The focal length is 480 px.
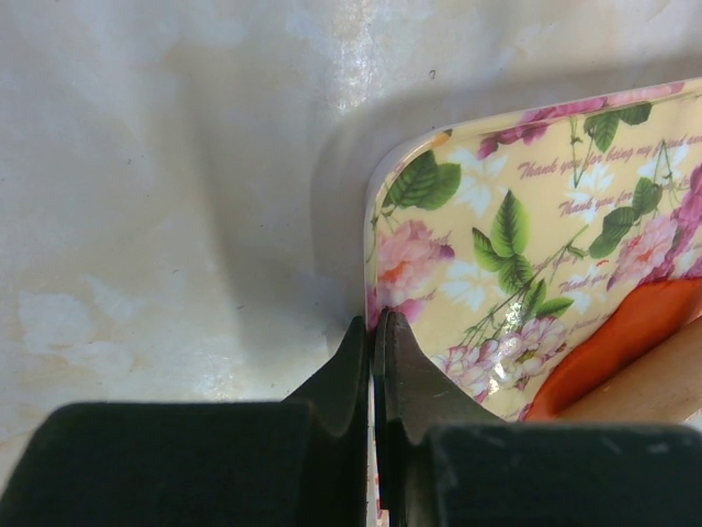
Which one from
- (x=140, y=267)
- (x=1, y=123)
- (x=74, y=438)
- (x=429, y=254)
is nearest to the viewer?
(x=74, y=438)

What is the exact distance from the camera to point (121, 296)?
11.7 cm

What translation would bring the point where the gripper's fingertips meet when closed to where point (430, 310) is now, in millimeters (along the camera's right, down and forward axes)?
(17, -4, 5)

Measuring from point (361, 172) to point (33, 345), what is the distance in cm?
8.9

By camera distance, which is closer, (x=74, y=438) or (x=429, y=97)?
(x=74, y=438)

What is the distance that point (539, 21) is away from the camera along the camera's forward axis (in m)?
0.124

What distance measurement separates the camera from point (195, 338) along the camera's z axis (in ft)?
0.432

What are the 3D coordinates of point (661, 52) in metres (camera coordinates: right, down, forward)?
(0.100, -0.068, 0.145)

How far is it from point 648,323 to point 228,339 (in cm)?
18.1

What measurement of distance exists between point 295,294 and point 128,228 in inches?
1.84

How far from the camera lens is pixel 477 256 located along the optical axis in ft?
0.491

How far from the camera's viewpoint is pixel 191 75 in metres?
0.100

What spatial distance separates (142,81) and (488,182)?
9.2 cm

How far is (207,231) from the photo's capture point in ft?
0.386

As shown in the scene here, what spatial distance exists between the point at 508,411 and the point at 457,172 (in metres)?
0.121

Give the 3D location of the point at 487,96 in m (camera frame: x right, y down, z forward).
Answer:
(0.038, -0.046, 0.128)

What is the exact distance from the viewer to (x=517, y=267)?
0.523 feet

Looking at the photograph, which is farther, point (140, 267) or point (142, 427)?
point (140, 267)

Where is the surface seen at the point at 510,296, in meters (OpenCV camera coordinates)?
(0.057, 0.012, 0.166)

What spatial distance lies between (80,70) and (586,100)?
0.127 metres

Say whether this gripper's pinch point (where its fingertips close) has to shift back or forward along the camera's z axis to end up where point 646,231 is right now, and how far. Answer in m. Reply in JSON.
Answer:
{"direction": "forward", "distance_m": 0.029}

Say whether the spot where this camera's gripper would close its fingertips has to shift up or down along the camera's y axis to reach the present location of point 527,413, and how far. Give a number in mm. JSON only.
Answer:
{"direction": "down", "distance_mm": 49}

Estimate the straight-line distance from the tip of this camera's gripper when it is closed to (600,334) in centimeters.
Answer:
11.2

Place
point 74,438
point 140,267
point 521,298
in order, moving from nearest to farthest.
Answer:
1. point 74,438
2. point 140,267
3. point 521,298

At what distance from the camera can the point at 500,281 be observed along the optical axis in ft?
0.524

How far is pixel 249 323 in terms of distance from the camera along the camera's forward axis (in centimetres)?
13.6

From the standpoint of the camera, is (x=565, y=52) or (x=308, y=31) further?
(x=565, y=52)
